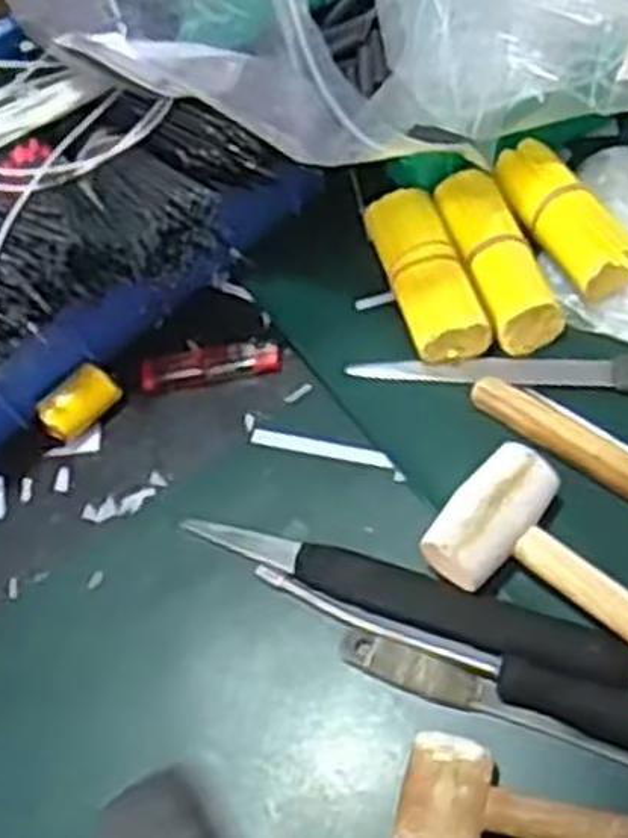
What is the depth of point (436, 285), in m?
0.66
